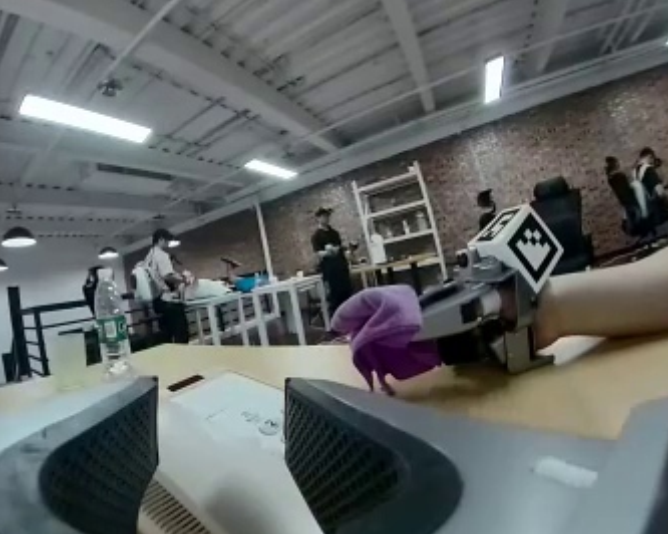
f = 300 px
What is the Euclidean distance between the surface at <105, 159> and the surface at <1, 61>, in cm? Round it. 176 cm
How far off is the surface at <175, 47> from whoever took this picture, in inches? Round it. 69 in
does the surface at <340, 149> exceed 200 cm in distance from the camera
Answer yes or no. yes
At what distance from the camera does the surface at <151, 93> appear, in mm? 2368 mm
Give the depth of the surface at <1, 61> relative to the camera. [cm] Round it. 111 cm
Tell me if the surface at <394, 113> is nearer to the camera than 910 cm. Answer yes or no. yes
